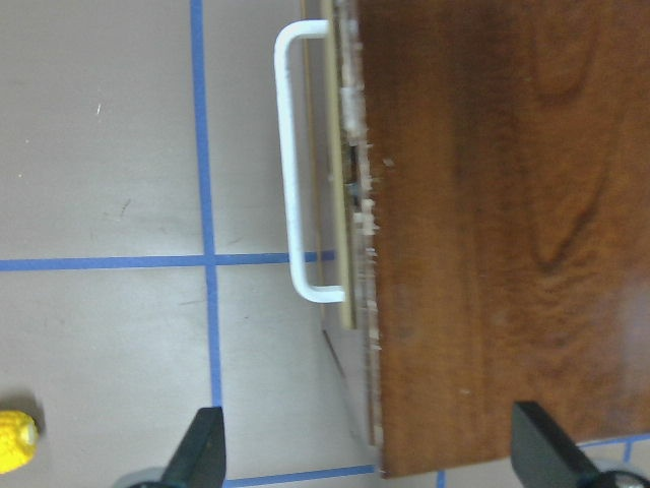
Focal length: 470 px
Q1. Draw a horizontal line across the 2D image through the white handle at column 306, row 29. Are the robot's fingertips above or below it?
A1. Below

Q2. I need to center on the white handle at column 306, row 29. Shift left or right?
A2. Left

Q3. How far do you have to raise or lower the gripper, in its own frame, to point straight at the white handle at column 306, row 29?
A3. Up: 0.164m

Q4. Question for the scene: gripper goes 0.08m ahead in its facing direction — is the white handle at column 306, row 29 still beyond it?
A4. Yep

